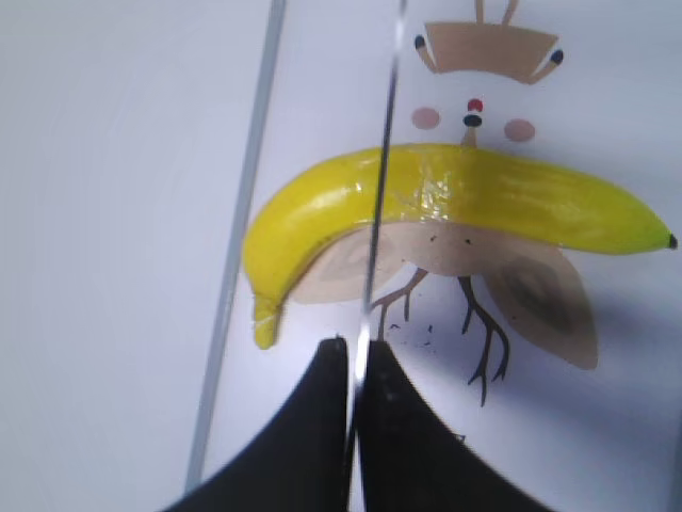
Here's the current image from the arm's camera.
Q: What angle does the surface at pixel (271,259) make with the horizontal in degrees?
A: 13°.
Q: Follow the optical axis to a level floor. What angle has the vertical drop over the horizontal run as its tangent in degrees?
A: 76°.
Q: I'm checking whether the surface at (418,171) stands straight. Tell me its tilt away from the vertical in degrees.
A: 54°.
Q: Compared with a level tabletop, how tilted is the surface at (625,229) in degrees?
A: 19°.
